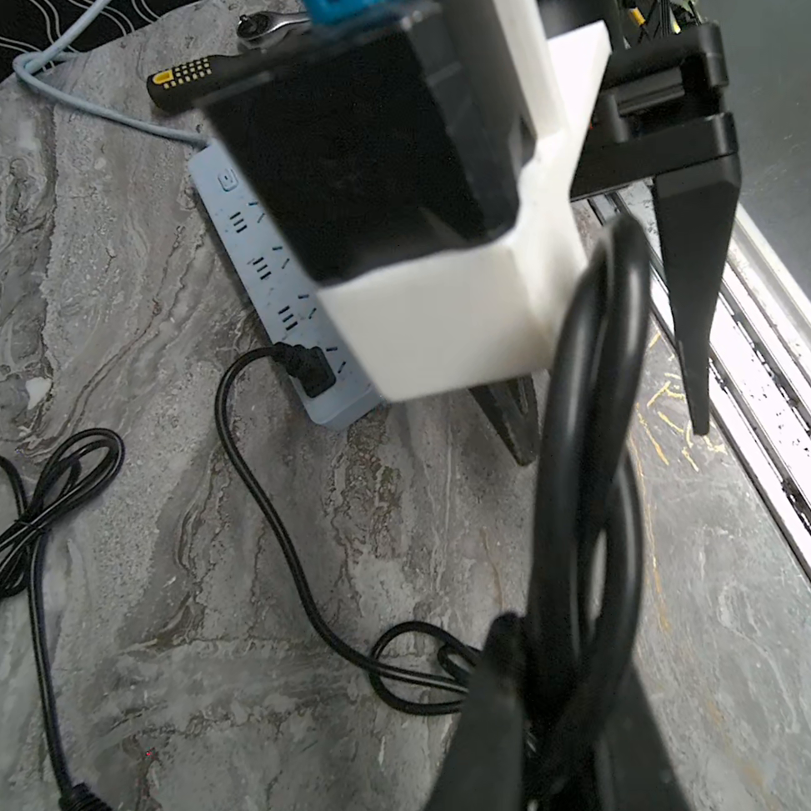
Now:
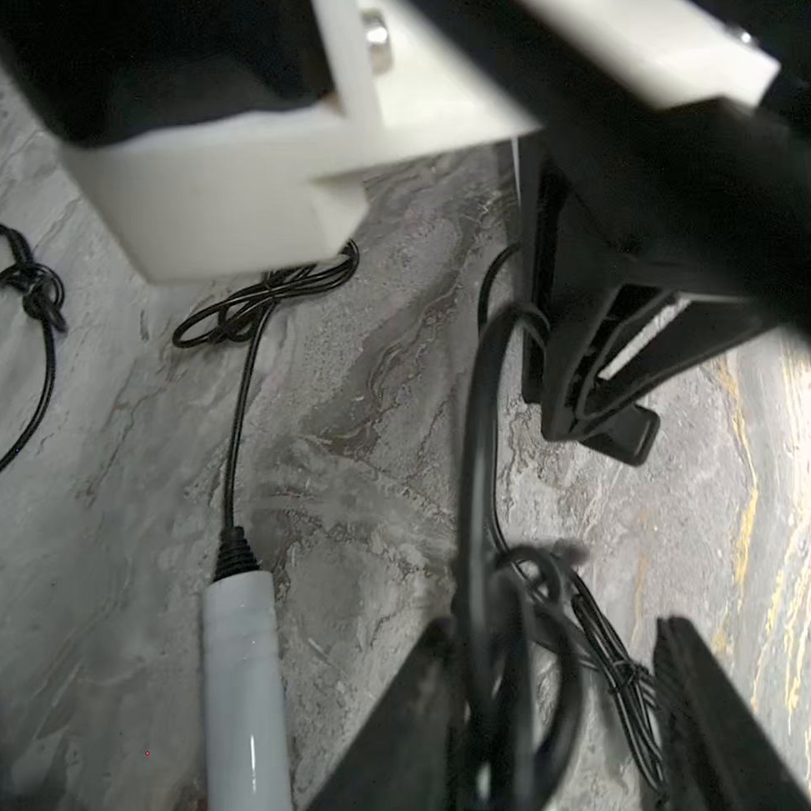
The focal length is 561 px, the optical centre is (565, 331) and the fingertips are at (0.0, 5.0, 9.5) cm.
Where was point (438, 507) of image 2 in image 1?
[289, 641]
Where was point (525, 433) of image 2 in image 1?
[349, 523]
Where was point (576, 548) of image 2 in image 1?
[433, 603]
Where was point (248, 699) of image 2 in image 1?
out of view
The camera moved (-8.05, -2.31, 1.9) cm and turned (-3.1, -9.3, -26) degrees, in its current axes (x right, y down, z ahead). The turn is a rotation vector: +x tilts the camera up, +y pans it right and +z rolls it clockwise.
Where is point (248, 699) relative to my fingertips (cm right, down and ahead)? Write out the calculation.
Same point in image 1: out of view, so can't triangulate
Estimated depth ≈ 27.4 cm
Right of the camera ≈ -15.4 cm
Down from the camera ≈ 16.9 cm
From the fingertips = (right, down, depth) − fingertips = (-15.4, 16.9, 27.4) − (0.0, 5.0, 9.5) = (-15.4, 11.9, 17.9) cm
Between the fingers? no
